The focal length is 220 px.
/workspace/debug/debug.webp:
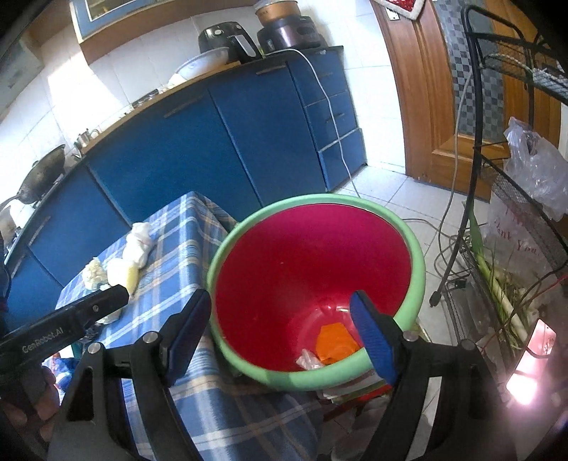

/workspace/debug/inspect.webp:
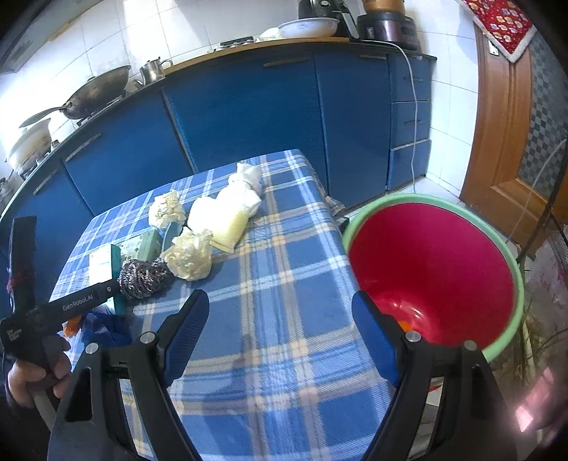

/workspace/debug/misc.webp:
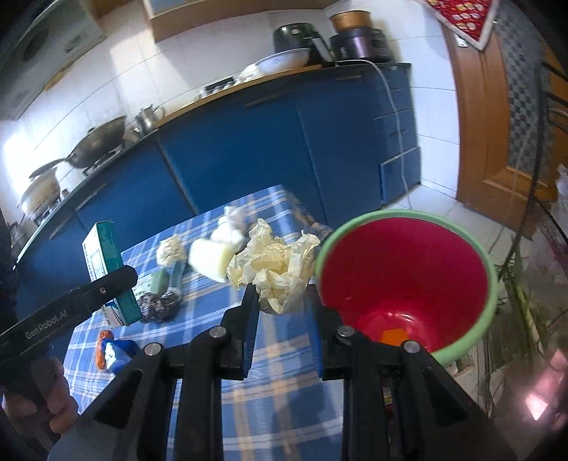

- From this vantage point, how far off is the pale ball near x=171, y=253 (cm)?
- 31 cm
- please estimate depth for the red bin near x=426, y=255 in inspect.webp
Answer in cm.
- 31 cm
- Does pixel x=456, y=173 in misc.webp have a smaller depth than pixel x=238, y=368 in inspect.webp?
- no
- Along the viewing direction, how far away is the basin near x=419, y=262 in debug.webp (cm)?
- 16 cm
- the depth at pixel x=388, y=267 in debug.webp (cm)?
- 26 cm
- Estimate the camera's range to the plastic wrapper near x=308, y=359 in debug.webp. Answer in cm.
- 34 cm
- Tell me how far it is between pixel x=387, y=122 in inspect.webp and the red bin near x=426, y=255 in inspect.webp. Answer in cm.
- 77 cm
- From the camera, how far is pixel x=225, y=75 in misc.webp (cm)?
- 92 cm
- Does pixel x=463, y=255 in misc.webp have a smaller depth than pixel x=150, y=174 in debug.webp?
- yes
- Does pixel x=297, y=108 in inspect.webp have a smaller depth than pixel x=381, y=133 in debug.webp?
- yes
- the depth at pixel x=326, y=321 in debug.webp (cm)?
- 41 cm
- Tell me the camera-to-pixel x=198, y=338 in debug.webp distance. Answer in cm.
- 9 cm
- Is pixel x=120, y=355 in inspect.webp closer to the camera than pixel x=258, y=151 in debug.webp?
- yes
